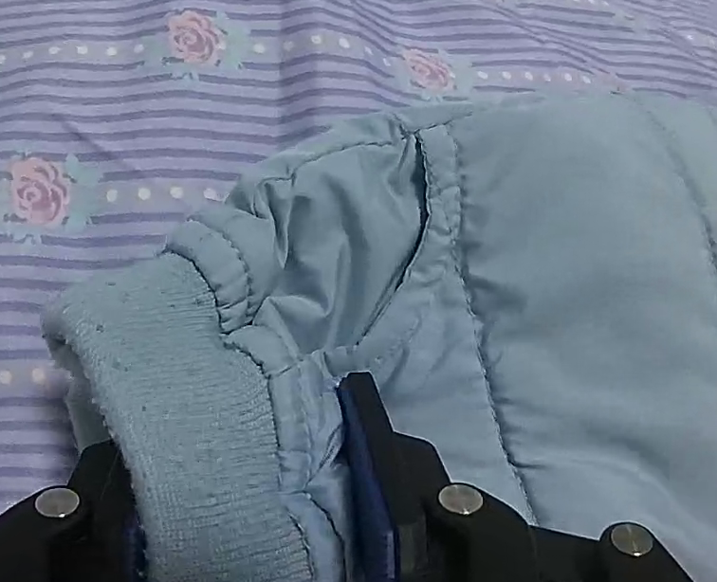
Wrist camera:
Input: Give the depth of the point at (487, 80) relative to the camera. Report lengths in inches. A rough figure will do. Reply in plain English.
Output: Around 8 inches.
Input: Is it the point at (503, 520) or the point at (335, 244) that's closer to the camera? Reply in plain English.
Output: The point at (503, 520), by the look of it.
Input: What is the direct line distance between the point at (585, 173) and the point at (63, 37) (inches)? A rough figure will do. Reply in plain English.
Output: Around 6 inches, point to point.
